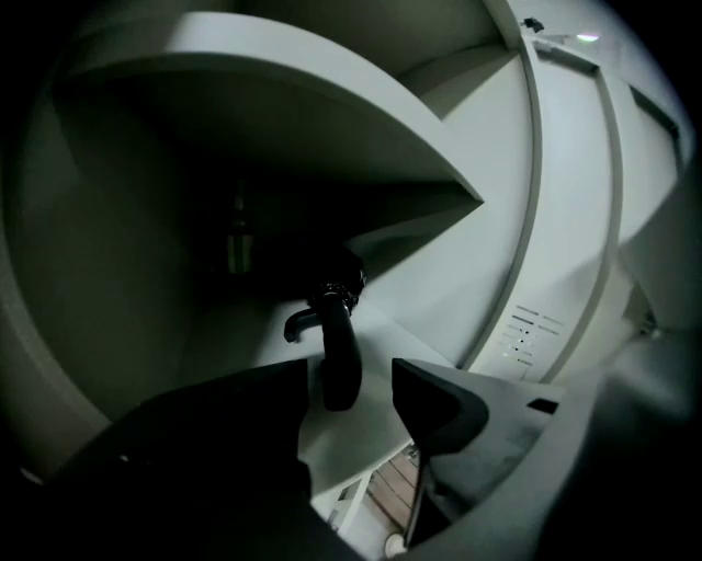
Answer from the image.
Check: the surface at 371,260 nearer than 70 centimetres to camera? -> yes
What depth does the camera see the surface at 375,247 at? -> 29.2 centimetres
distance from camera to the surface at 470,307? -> 17.2 centimetres
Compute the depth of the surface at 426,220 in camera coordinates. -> 20.9 centimetres
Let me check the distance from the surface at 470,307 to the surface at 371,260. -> 18.2 centimetres
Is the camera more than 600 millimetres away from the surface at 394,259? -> no
